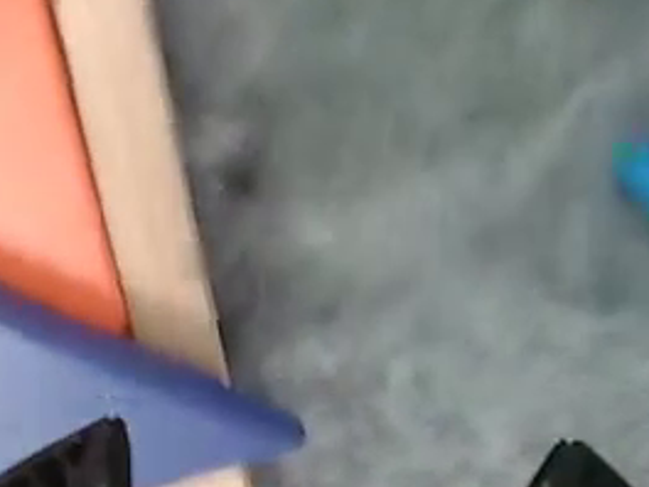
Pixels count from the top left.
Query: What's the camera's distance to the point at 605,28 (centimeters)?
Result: Around 14 cm.
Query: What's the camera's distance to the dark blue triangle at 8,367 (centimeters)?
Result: Around 13 cm.
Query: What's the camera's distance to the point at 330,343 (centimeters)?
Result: Around 15 cm.
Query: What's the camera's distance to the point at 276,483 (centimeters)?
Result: Around 16 cm.
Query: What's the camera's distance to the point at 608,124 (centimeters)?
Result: Around 14 cm.
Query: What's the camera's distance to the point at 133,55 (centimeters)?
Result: Around 13 cm.
